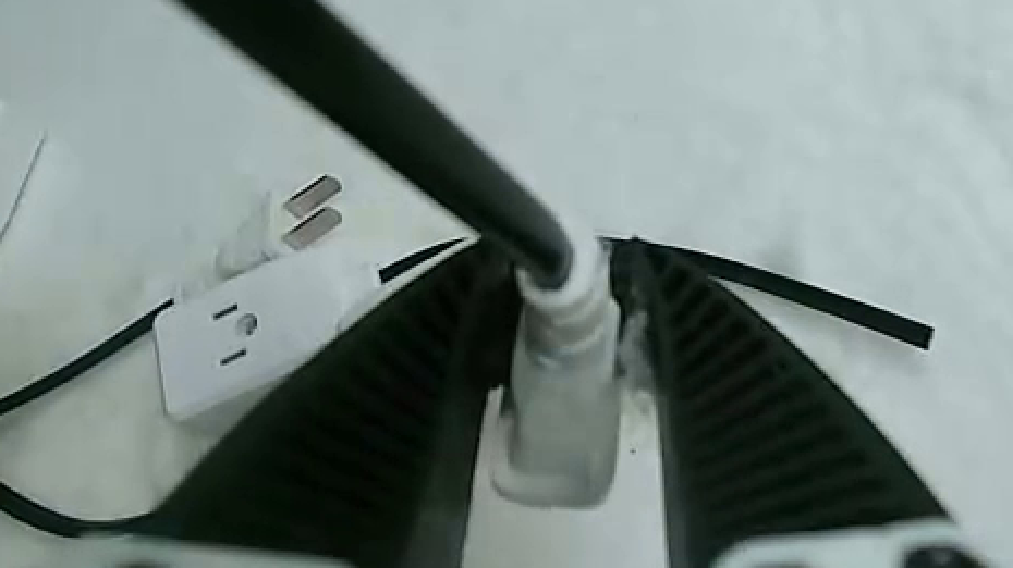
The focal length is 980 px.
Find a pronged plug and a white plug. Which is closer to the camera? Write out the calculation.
Pronged plug: pixel (295, 210), depth ~ 24.7 cm
White plug: pixel (558, 390), depth ~ 11.9 cm
Comparison: 11.9 < 24.7
Closer: white plug
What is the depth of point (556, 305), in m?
0.11
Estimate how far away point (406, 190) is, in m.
0.26
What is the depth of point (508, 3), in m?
0.27
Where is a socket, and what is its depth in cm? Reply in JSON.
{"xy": [236, 344], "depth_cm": 22.3}
